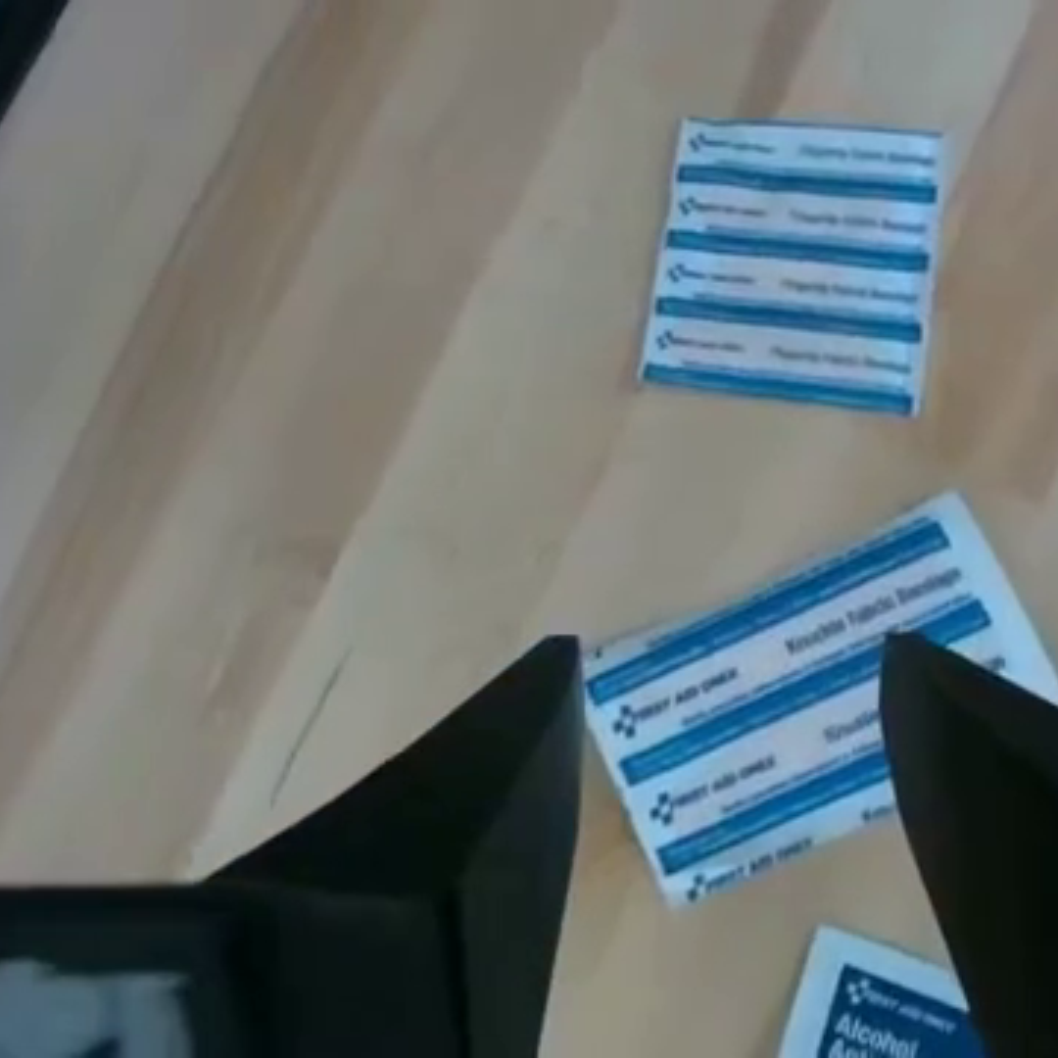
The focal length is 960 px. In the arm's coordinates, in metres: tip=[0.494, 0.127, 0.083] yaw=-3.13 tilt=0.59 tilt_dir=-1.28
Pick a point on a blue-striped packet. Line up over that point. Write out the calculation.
Blue-striped packet: pixel (736, 730)
Spot straight below the gripper: (789, 699)
Gap right in the picture ≈ -0.011 m
Gap up in the picture ≈ -0.007 m
Picture right, in the arm's axes = (cos(yaw), sin(yaw)) = (cos(-3.13), sin(-3.13)) = (-1.000, -0.012)
Picture up, in the arm's axes = (-sin(yaw), cos(yaw)) = (0.012, -1.000)
Move = gap right × picture right + gap up × picture up = -0.011 × (-1.000, -0.012) + (-0.007) × (0.012, -1.000) = (0.011, 0.007) m
Goal = tip + move = (0.494, 0.127) + (0.011, 0.007) = (0.505, 0.134) m
Length of the move = √(0.011² + 0.007²) = 0.013 m
Already lined up (within 0.02 m)? 0.013 < 0.02, so yes
